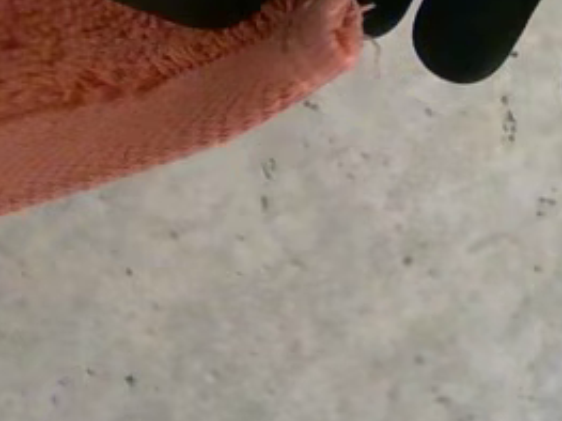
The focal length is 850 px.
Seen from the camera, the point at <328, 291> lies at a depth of 24.0 inches.
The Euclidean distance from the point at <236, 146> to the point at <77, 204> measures 4.4 inches.
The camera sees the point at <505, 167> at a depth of 26.1 inches.
